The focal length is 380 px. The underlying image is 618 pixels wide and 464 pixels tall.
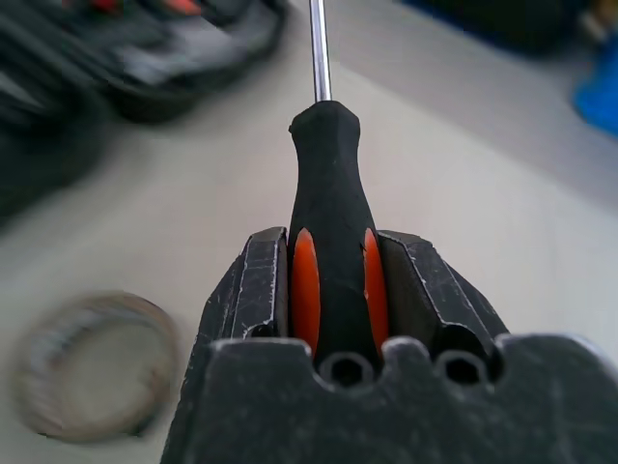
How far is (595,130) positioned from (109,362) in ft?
1.30

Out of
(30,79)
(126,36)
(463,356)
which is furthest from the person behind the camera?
(126,36)

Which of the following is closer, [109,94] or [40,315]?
[40,315]

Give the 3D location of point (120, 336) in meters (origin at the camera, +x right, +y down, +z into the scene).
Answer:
(-0.070, 0.041, 0.144)

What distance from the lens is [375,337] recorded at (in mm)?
73

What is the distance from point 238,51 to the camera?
0.754ft

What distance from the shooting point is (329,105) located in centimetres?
11.2

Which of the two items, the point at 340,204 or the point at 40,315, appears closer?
the point at 340,204

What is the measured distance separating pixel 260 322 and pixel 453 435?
0.102 ft

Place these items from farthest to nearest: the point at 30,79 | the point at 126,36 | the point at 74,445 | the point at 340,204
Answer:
the point at 126,36, the point at 30,79, the point at 74,445, the point at 340,204

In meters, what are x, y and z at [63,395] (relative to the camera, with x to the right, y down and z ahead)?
(-0.086, 0.060, 0.136)

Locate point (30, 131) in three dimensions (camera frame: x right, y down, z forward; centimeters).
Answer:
(-13.0, -4.6, 18.0)

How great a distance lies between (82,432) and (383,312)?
11.5cm

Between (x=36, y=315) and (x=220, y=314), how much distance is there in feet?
0.41

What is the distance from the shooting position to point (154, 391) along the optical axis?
137 mm

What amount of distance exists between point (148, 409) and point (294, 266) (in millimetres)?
91

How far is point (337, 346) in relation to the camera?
69 mm

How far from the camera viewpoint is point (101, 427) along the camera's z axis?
0.413ft

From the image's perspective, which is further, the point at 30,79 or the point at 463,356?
the point at 30,79

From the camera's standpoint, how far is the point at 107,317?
145 millimetres

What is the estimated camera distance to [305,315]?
75 mm

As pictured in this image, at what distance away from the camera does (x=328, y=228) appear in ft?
0.28

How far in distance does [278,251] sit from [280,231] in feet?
0.05
